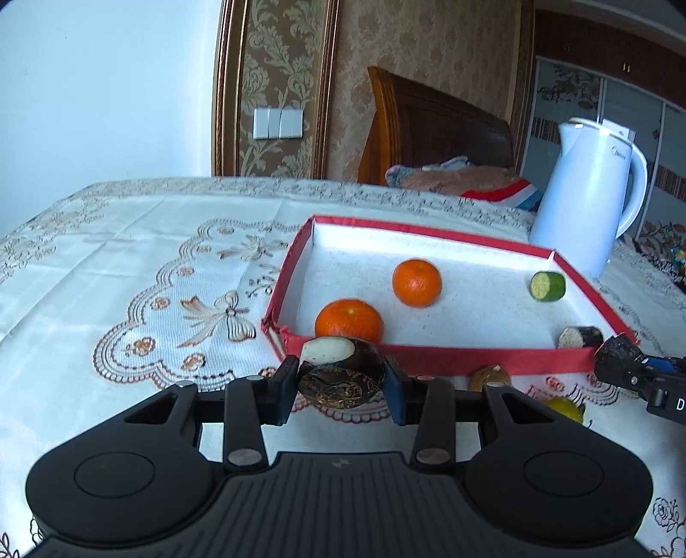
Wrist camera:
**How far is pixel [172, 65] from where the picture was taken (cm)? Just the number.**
60.1

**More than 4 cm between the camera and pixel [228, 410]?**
yes

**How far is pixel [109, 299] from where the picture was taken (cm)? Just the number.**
23.1

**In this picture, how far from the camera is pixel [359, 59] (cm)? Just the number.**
100.7

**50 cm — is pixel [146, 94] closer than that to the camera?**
no

